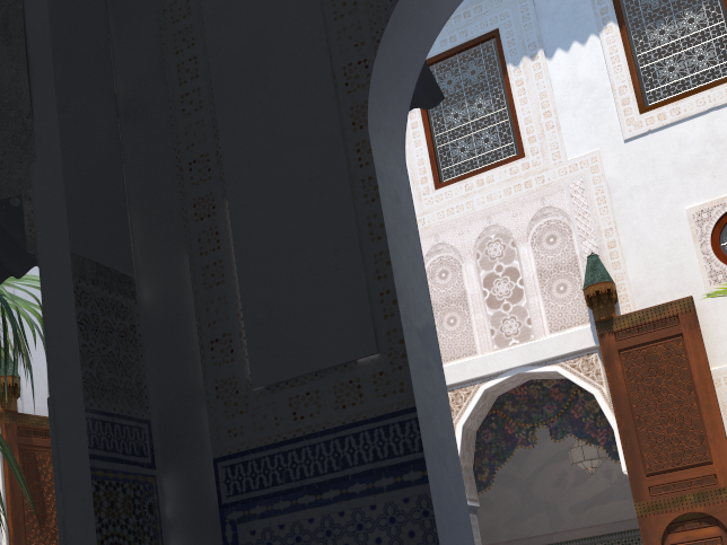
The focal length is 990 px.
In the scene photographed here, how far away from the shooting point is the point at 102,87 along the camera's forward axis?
2093 mm

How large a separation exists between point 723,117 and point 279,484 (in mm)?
5276

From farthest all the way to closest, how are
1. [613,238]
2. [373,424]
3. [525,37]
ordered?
[525,37]
[613,238]
[373,424]

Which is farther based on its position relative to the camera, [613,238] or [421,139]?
[421,139]

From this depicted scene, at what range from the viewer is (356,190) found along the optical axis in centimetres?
180

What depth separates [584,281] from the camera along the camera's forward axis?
6.33 meters

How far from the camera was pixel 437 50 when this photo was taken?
288 inches

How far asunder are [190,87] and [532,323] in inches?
185

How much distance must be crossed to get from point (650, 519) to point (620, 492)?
249 cm

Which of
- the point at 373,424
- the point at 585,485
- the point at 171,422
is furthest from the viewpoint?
the point at 585,485

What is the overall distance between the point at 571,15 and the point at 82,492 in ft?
19.8

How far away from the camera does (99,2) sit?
2189 millimetres

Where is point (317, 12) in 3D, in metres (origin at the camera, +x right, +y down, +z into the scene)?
(-0.09, -0.48, 1.93)

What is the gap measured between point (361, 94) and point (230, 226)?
340 millimetres

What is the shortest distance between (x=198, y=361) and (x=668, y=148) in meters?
5.09

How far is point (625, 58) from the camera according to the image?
6.67 m

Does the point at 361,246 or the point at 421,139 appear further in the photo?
the point at 421,139

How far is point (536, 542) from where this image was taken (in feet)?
27.4

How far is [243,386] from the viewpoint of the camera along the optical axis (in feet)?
5.91

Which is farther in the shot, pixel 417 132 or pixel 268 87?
pixel 417 132

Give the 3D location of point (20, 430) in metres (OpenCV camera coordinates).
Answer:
(-2.17, 0.99, 6.05)

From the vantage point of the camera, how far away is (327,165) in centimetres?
183

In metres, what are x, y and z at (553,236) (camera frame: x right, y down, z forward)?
(1.21, -0.22, 6.57)
